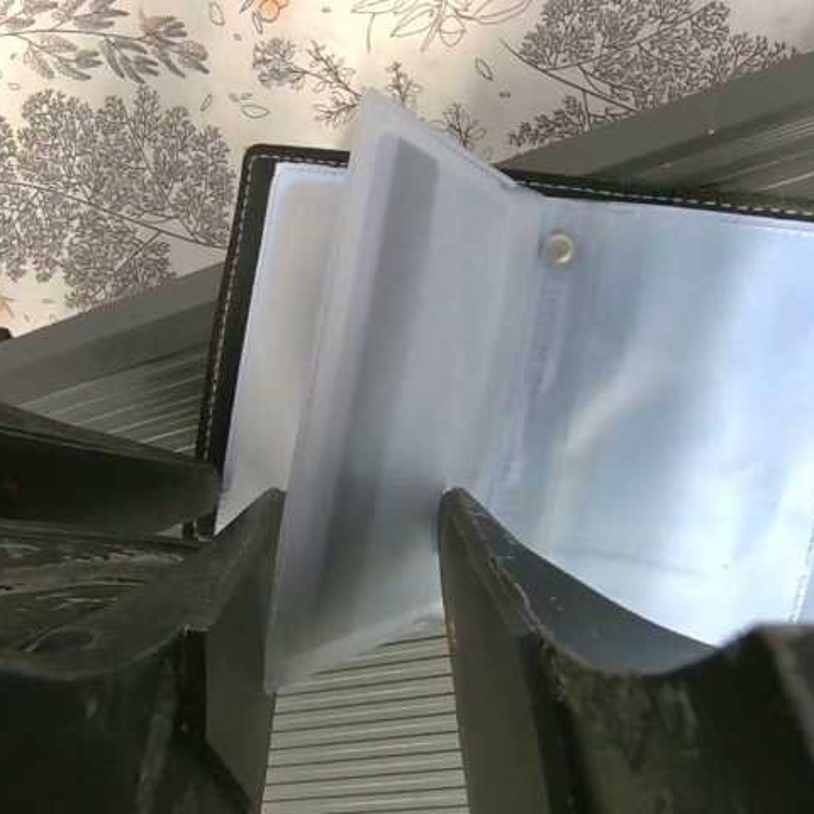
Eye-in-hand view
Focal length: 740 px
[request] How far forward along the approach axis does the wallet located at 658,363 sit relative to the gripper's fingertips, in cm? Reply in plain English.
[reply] 2.2 cm from the fingertips.
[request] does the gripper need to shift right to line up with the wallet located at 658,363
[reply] Yes
